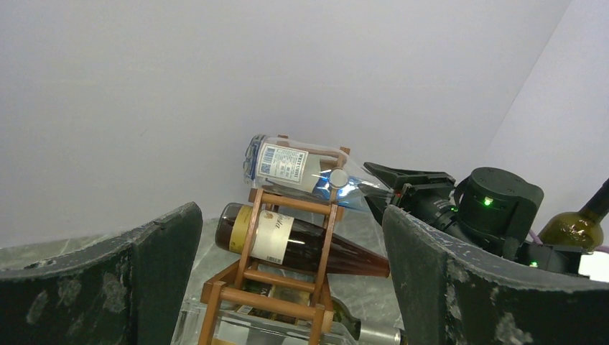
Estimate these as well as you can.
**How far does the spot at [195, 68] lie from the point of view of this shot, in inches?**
20.1in

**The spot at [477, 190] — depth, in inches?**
12.6in

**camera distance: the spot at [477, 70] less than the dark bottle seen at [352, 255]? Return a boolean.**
False

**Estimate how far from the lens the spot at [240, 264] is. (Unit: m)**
0.405m

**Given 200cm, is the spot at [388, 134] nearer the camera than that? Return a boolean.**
True

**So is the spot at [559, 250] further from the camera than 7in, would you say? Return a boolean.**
True

